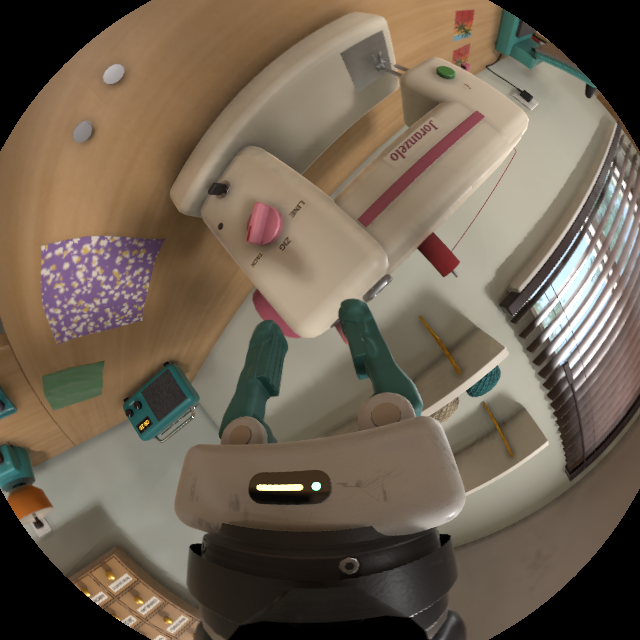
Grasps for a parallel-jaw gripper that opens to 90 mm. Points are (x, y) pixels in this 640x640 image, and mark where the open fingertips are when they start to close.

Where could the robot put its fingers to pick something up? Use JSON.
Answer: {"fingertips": [[65, 128], [99, 134]]}

